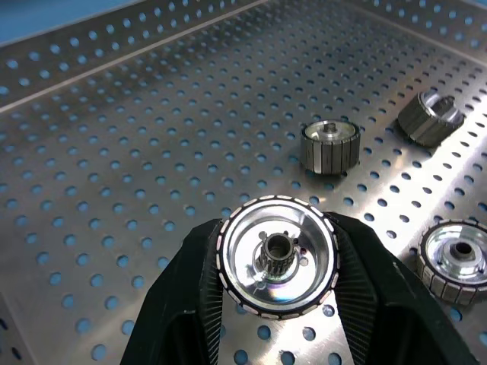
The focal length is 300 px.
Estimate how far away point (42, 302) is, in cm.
14.5
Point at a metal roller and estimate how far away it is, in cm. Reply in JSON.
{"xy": [330, 142], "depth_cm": 17.8}
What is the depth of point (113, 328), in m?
0.14
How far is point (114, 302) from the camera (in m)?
0.15
